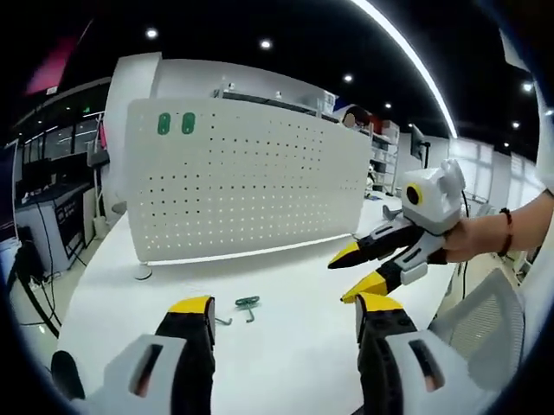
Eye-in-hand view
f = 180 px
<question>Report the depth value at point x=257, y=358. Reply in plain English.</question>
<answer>Point x=257, y=358 has a depth from the camera of 19.1 cm.</answer>
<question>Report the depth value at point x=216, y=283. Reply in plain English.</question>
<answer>Point x=216, y=283 has a depth from the camera of 33.9 cm.</answer>
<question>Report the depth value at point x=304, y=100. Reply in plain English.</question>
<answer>Point x=304, y=100 has a depth from the camera of 294.3 cm.</answer>
